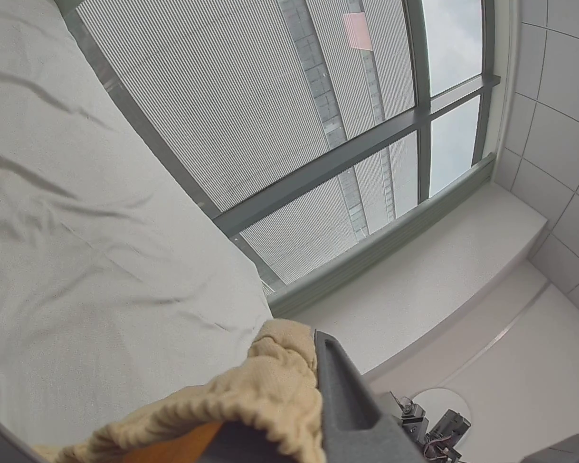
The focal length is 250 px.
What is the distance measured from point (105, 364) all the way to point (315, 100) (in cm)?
142.2

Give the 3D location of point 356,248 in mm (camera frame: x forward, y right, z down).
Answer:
(2024, 564, 144)

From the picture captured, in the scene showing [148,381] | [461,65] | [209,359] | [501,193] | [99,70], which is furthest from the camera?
[501,193]

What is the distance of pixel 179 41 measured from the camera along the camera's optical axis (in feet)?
2.739

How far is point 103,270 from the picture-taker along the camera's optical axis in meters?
0.424

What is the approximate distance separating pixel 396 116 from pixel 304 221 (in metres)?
1.011

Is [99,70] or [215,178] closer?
[99,70]

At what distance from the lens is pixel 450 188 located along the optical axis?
202.3cm

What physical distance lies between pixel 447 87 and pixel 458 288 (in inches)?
66.29

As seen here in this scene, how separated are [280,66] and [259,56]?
0.121m

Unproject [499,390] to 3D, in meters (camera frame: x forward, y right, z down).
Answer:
(1.713, 2.039, 1.642)

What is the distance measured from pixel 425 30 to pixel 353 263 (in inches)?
72.12

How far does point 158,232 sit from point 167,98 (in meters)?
0.690

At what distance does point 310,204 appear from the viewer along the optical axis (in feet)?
5.423

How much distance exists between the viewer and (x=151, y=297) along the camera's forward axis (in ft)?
1.747

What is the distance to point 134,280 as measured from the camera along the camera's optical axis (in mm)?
501

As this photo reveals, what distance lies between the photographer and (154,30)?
0.763 m

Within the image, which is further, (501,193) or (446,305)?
(501,193)

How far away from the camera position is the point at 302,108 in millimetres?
1276

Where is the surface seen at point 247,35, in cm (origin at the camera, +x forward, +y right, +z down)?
(92.4, -20.6, -89.7)

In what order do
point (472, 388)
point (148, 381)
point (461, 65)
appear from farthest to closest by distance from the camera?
point (472, 388) → point (461, 65) → point (148, 381)

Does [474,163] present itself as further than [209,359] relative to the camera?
Yes

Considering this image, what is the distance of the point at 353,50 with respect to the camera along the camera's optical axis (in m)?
1.131
